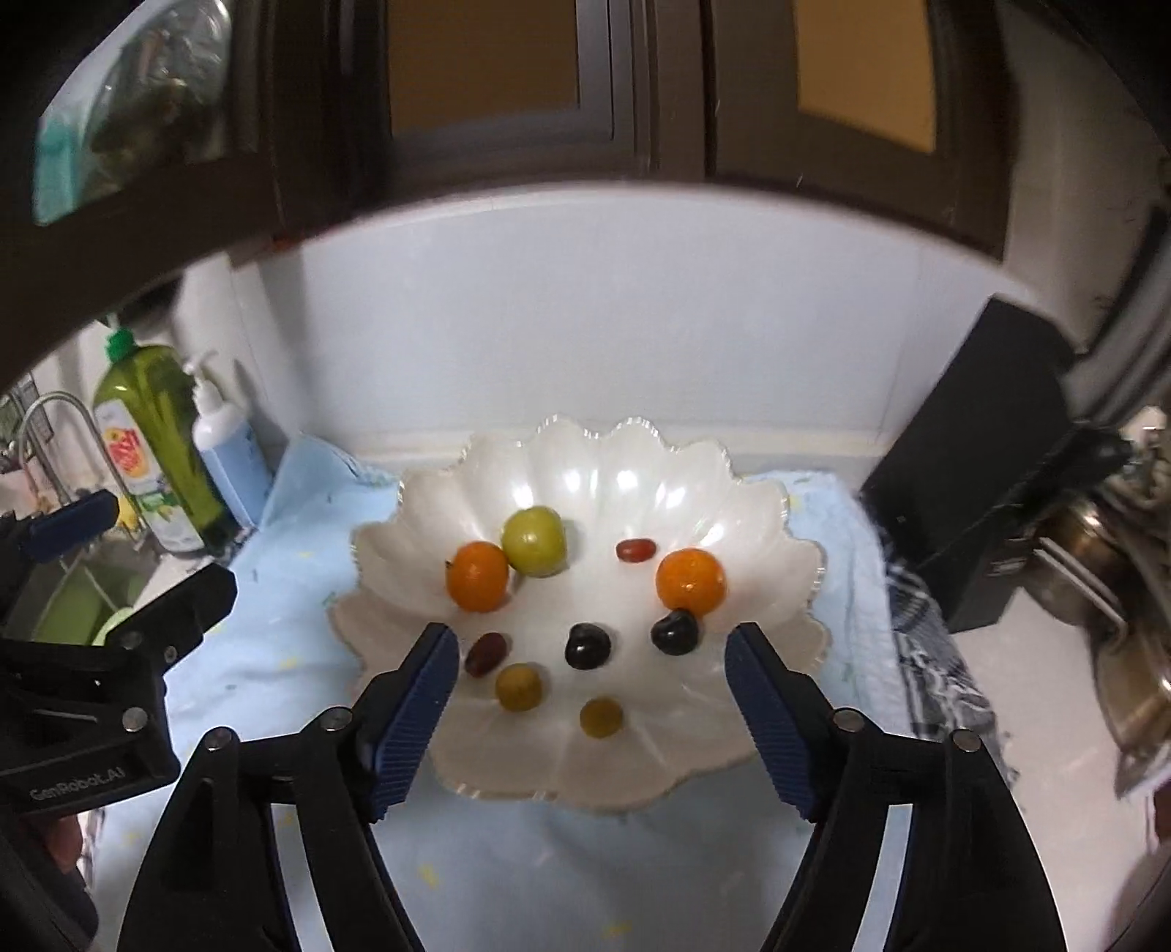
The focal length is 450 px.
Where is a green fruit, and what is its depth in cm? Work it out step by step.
Location: (536, 542)
Opposite edges: (523, 509), (546, 577)
Span in pixels = sqrt((546 - 523)^2 + (577 - 509)^2) = 72 px
Physical span: about 4.7 cm
Distance from the camera = focal length * physical span / span in pixels = 450 * 4.7 / 72 = 29.4 cm
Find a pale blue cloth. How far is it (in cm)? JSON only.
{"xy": [241, 657], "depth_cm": 25.3}
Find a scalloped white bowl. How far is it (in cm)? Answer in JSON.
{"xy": [761, 511], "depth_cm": 28.7}
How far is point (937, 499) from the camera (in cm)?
25.9
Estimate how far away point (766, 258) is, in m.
0.276
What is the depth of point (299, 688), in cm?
24.2
